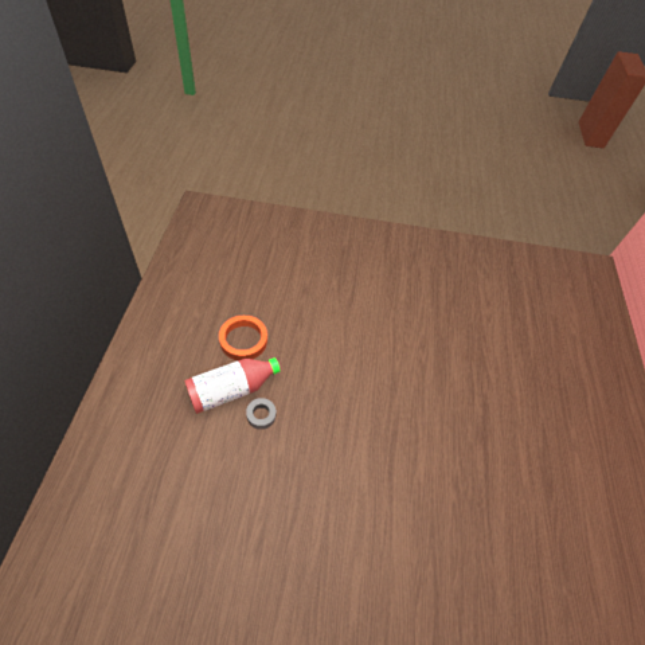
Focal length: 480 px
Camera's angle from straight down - 36 deg
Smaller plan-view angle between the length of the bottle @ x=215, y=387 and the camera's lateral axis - 26 deg
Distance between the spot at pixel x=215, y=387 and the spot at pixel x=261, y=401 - 4 inches
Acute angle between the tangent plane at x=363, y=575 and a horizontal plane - 0 deg
